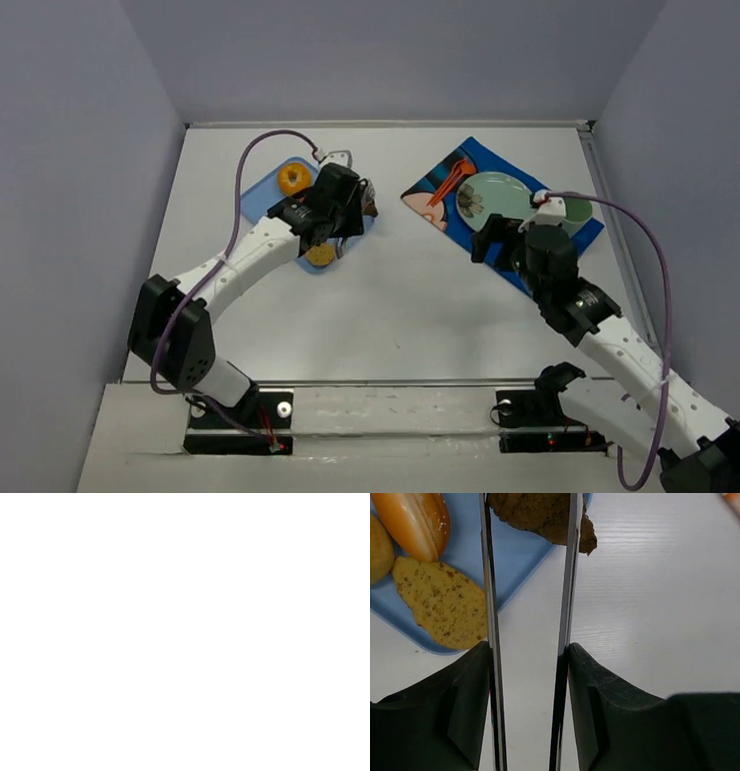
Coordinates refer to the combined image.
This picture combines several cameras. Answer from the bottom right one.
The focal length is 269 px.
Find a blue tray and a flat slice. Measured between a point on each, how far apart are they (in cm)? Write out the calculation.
Blue tray: at (519, 558), depth ≈ 24.9 cm
Flat slice: at (440, 602), depth ≈ 22.9 cm
Gap across the image ≈ 7.8 cm
Depth gap = 24.9 - 22.9 = 2.0 cm
Straight-line distance = √(gap across the image² + depth gap²) = √(7.8² + 2.0²) = 8.1 cm
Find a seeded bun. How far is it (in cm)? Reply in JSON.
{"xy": [405, 499], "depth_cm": 18.3}
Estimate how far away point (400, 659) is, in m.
0.258
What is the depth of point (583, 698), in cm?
9.3
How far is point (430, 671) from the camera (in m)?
0.264
